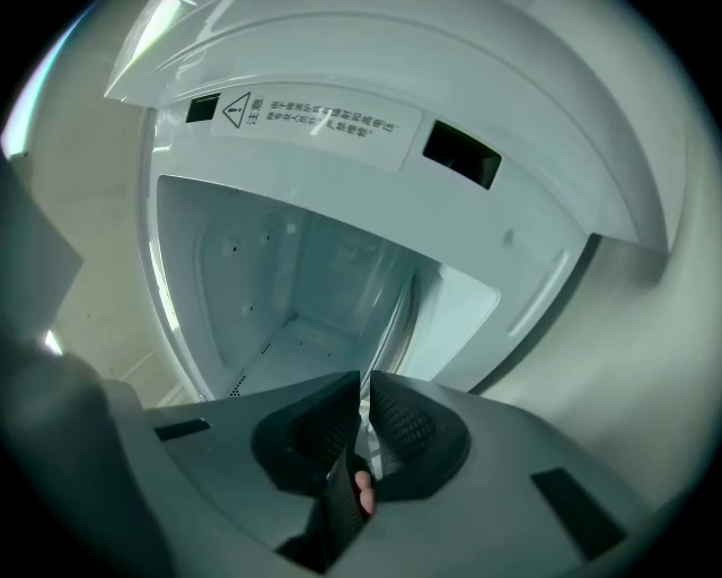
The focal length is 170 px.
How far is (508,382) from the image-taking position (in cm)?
7.0

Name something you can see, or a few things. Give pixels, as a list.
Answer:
- warning label (309, 114)

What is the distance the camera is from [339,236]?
298 mm

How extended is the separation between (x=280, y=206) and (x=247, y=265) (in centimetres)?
9.6

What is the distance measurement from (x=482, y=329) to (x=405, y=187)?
5.8cm

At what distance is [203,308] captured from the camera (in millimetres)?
130

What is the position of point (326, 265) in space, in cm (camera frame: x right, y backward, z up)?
(-6.8, -32.8, 4.1)

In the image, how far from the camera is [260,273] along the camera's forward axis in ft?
0.793

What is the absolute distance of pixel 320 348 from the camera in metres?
0.355

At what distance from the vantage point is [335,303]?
0.365m

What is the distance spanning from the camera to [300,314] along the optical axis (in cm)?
39.3

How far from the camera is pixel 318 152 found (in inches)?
1.61

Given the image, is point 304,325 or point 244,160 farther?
point 304,325

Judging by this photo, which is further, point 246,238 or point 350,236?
point 350,236

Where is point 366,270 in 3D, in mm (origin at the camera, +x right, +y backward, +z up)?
(9, -319, 31)

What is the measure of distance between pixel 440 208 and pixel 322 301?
0.349 m

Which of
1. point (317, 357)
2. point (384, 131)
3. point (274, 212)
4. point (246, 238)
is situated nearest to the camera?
point (384, 131)

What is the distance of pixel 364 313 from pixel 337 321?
0.232 ft
